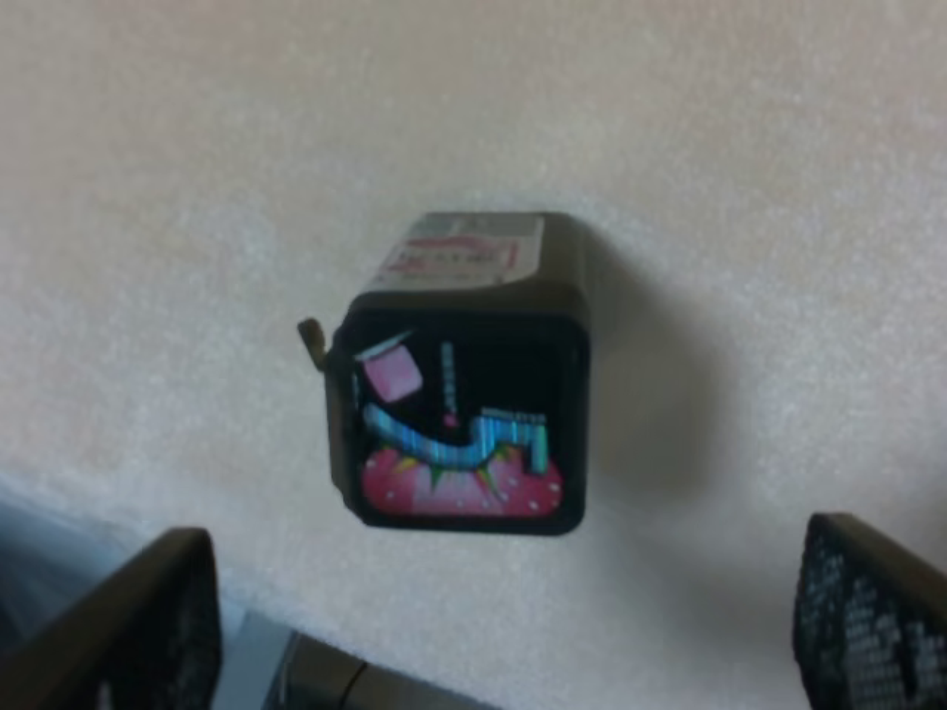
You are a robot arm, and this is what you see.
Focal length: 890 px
The remaining forward travel before the fingers are even with the sticker at 452,252 is 69 millimeters.
Measured from the fingertips, the small black box at 457,431 is 34 millimeters away.
The side offset from the fingertips to the sticker at 452,252 works out to 8 millimeters to the left.
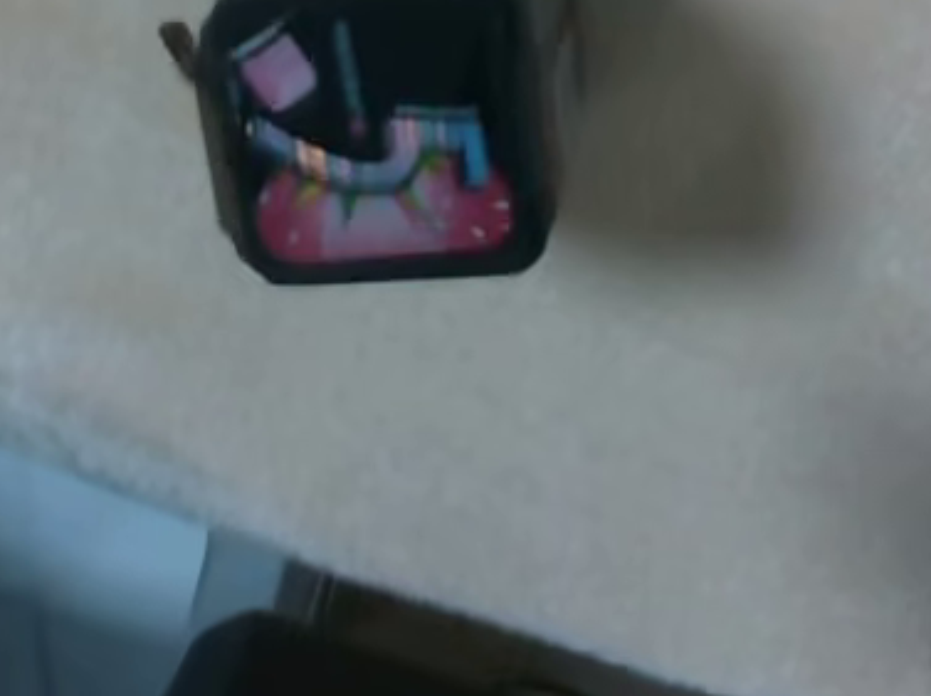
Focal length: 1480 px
The remaining forward travel before the fingers are even with the box at 386,117 is 78 millimeters.
The side offset from the fingertips to the box at 386,117 works out to 4 millimeters to the left.
